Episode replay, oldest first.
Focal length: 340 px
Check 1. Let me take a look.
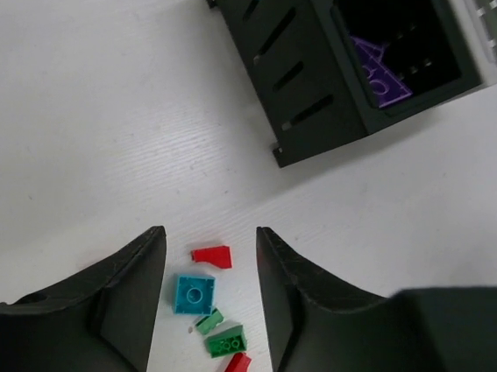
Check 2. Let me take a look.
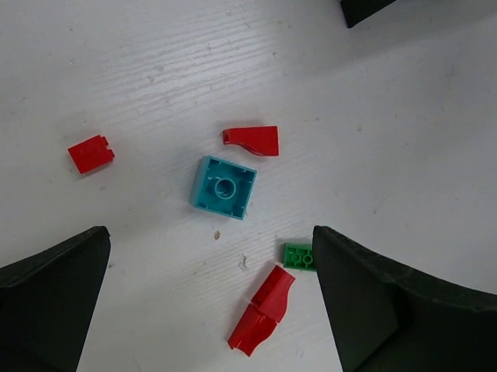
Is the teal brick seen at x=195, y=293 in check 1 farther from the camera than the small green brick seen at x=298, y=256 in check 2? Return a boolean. True
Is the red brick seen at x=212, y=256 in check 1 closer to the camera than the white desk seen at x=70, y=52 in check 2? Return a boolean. False
